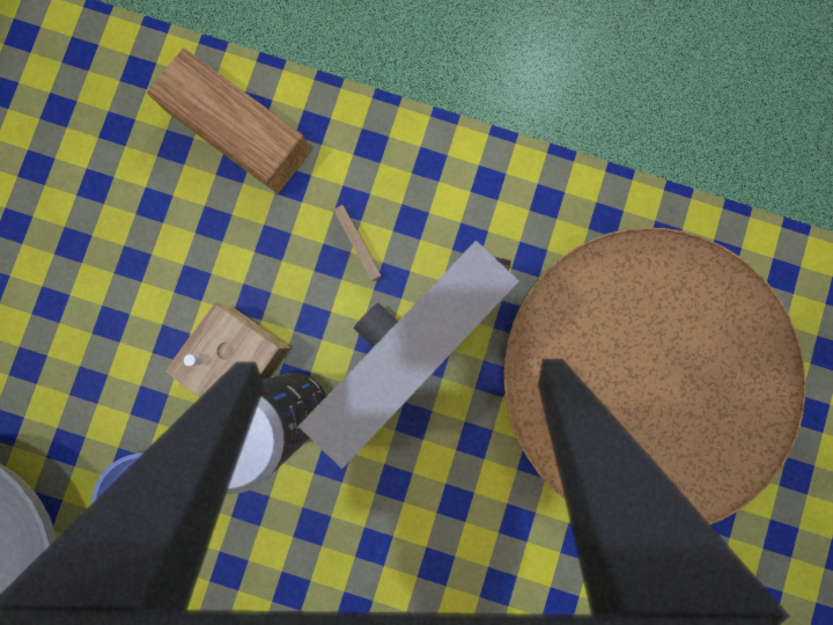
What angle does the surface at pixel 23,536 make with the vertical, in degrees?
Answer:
86°
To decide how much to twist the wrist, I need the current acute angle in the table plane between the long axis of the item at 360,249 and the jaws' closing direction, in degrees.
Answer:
62°
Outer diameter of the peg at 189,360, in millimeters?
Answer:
8 millimetres
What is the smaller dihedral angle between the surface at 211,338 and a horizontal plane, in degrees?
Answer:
0°
